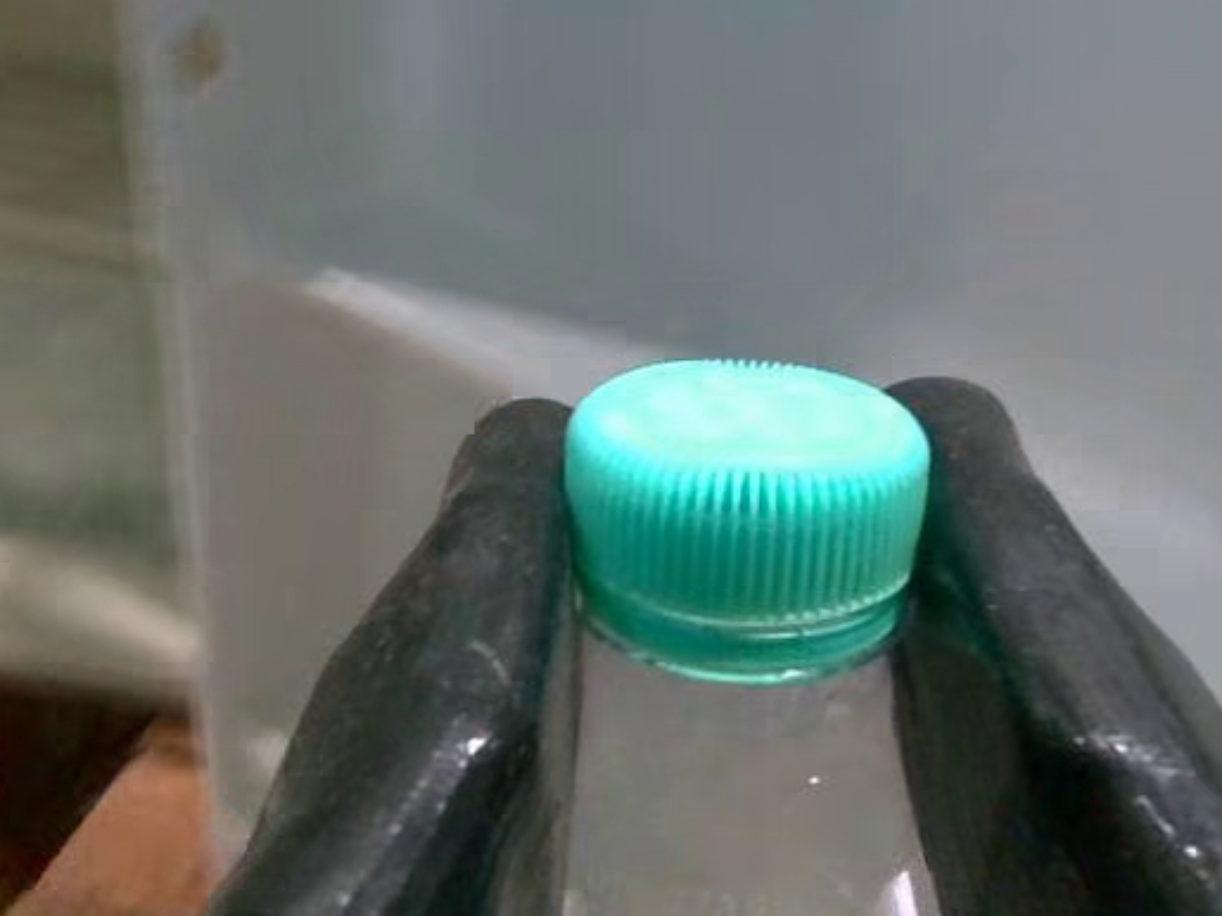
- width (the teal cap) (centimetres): 2.7
